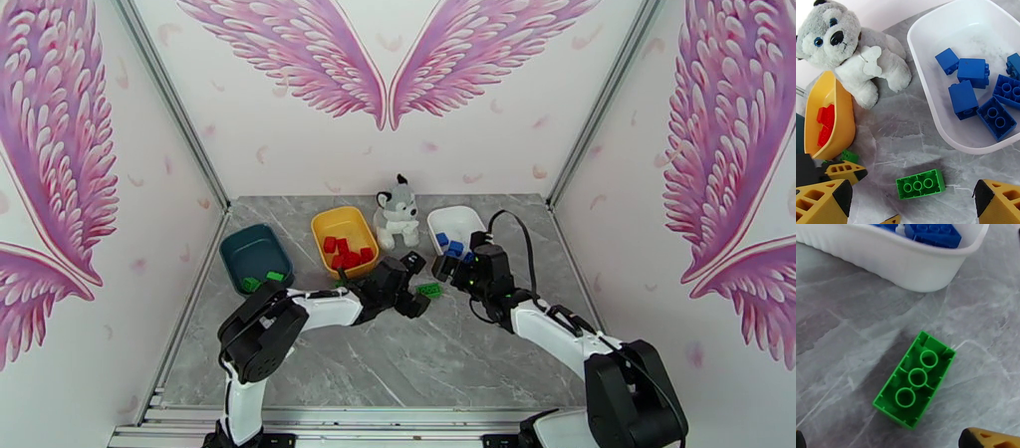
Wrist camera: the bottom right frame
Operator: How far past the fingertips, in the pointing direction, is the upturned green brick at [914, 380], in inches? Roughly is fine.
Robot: about 2 in
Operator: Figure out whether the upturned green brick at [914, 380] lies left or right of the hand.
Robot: right
